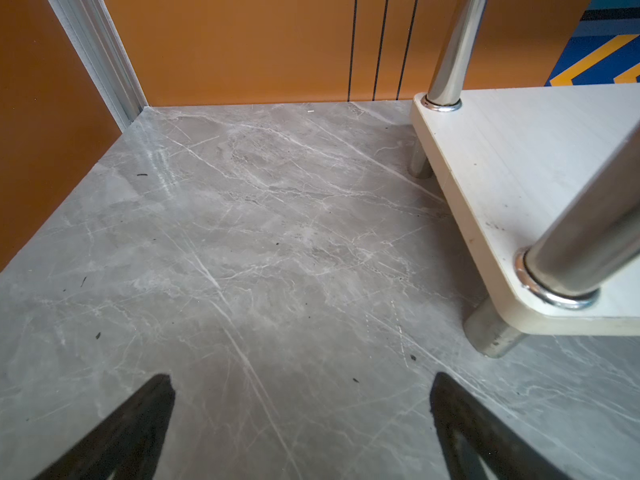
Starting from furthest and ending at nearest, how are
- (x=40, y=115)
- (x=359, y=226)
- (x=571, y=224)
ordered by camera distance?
(x=40, y=115)
(x=359, y=226)
(x=571, y=224)

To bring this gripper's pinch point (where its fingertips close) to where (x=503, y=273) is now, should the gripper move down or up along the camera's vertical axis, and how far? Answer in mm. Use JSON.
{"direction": "up", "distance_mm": 35}

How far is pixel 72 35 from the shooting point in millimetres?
308

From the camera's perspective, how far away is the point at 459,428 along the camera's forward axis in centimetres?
8.5

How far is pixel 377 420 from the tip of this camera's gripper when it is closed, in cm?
7.7

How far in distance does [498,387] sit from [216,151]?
1.047ft

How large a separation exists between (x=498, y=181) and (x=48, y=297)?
31.9 centimetres

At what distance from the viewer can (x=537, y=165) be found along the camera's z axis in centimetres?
17.7

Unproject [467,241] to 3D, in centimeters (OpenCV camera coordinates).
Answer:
(7.9, 0.0, 15.3)

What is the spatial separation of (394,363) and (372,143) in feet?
0.746

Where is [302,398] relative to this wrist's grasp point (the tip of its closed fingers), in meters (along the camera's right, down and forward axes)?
(-0.003, 0.035, 0.059)

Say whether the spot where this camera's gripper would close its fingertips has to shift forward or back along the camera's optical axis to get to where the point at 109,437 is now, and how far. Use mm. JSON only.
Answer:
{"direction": "back", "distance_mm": 33}

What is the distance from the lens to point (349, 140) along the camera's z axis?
318mm

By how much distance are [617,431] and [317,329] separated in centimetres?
15.8

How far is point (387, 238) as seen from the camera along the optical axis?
225 mm

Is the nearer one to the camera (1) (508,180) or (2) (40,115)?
(1) (508,180)

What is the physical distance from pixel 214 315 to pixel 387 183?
0.192 m

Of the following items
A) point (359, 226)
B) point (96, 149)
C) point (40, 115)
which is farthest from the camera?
point (96, 149)

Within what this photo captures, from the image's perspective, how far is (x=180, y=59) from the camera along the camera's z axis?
1.208 feet

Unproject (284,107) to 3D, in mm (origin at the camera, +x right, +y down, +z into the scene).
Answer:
(-52, -176, 374)

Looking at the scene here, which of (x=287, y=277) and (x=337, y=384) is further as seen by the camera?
(x=287, y=277)

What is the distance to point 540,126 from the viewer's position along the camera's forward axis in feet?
0.673

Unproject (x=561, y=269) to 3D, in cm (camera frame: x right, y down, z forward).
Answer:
(9.2, 1.0, 11.0)

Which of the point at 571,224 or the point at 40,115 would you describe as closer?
the point at 571,224

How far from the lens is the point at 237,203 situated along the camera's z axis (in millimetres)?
252

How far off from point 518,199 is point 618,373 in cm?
10.8

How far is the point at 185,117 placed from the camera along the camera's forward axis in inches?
14.13
